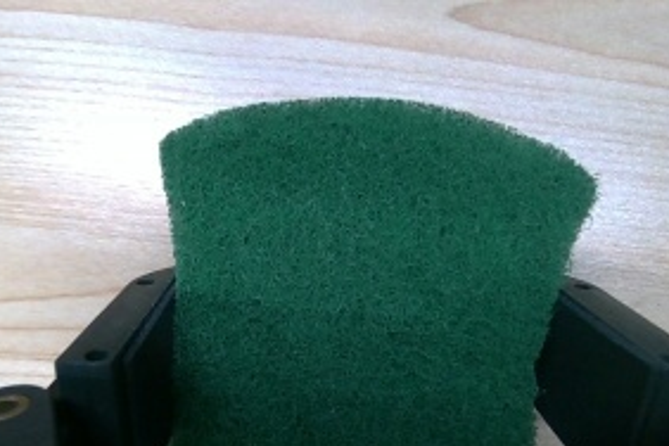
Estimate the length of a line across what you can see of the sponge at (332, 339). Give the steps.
Physical span ≈ 5.7 cm
Edge pixels: (176, 325), (535, 358)
Apparent span = √((535 − 176)² + (358 − 325)²) = 361 px
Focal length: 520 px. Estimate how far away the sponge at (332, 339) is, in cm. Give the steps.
Depth = focal length × physical span ÷ apparent span = 520 × 5.7 ÷ 361 = 8.2 cm
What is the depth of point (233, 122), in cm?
8.1
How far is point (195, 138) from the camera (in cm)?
8.1
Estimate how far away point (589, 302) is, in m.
0.08
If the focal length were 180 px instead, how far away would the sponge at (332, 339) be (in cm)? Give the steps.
Depth = focal length × physical span ÷ apparent span = 180 × 5.7 ÷ 361 = 2.8 cm
